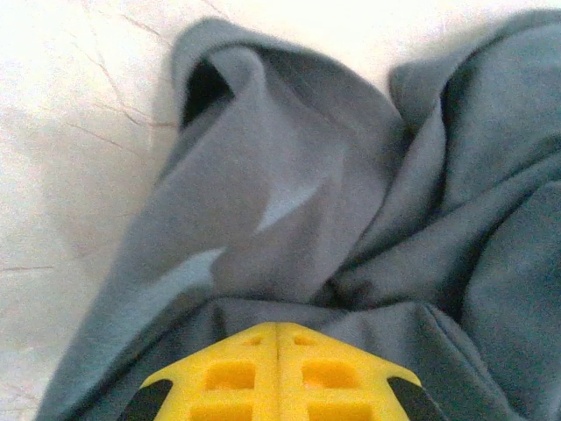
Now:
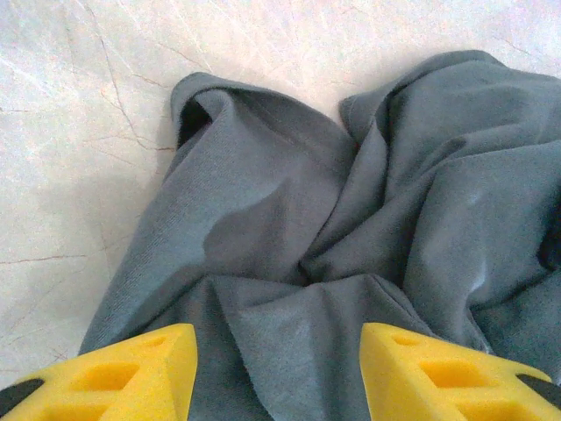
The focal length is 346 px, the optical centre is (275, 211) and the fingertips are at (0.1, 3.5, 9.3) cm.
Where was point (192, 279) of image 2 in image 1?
[195, 303]
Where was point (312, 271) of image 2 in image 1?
[344, 287]
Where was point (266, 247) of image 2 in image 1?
[290, 262]
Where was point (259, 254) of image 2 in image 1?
[281, 270]
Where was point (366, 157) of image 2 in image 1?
[424, 148]
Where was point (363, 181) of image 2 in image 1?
[417, 178]
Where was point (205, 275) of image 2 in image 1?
[212, 299]
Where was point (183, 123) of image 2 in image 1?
[191, 94]
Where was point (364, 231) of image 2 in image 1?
[417, 244]
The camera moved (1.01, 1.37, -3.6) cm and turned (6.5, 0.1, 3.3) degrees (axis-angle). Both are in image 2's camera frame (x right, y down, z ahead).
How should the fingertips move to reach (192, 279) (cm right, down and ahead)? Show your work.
Match in image 1: (195, 303)
Lens distortion: small
Without the rotation = (195, 303) rotated by (-6.5, -0.1, -3.3) degrees = (198, 351)
Disparity in y = 351 - 279 = 72 px
Pixels from centre = 351 - 211 = 140 px
Depth = (focal length * move down - pixels from centre * move ahead) / disparity = (346 * 1.37 - 140 * (-3.6)) / 72 = (474.02 - (-504)) / 72 = 978.02 / 72 = 13.6 cm
Right of the camera = (x - centre x) * depth / focal length = (192 - 275) * 13.6 / 346 = -3.3 cm
Down from the camera = (y - centre y) * depth / focal length = (279 - 211) * 13.6 / 346 = 2.7 cm
Offset = (right, down, depth) - fingertips = (-3.3, 2.7, 13.6) - (0.1, 3.5, 9.3) = (-3.4, -0.8, 4.3) cm
If I closed now, would that point be between the fingertips? no
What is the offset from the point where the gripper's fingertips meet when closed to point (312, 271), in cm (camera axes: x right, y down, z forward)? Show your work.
Match in image 1: (344, 287)
Lens distortion: small
Without the rotation = (344, 287) rotated by (-6.5, -0.1, -3.3) degrees = (351, 325)
Disparity in y = 325 - 271 = 54 px
Pixels from centre = 325 - 211 = 114 px
Depth = (focal length * move down - pixels from centre * move ahead) / disparity = (346 * 1.37 - 114 * (-3.6)) / 54 = (474.02 - (-410.4)) / 54 = 884.42 / 54 = 16.4 cm
Right of the camera = (x - centre x) * depth / focal length = (312 - 275) * 16.4 / 346 = 1.8 cm
Down from the camera = (y - centre y) * depth / focal length = (271 - 211) * 16.4 / 346 = 2.8 cm
Offset = (right, down, depth) - fingertips = (1.8, 2.8, 16.4) - (0.1, 3.5, 9.3) = (1.7, -0.7, 7.1) cm
If I closed now, would that point be between the fingertips? no
